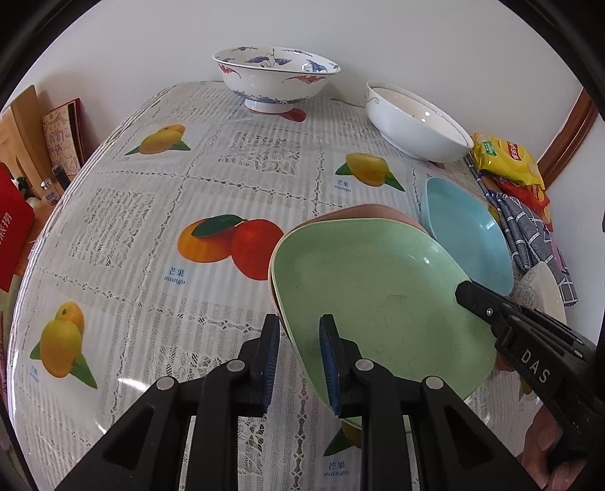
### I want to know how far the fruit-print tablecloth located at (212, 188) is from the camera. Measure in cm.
Approx. 19.0 cm

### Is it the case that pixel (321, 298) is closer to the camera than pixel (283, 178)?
Yep

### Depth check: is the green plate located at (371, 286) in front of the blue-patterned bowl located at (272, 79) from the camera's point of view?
Yep

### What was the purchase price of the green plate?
The price of the green plate cannot be determined from the photo.

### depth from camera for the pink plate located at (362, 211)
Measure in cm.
Approx. 17.6 cm

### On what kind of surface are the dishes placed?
They are on a table covered with a pale cloth that is printed with fruit and lines of text.

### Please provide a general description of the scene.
Several plates and bowls are arranged on a covered table that stands near a plain, light-coloured wall. Black gripper fingers extend into the foreground, and part of a hand is visible at the lower right. Brightly coloured packaging and a dark checked cloth lie towards the right side.

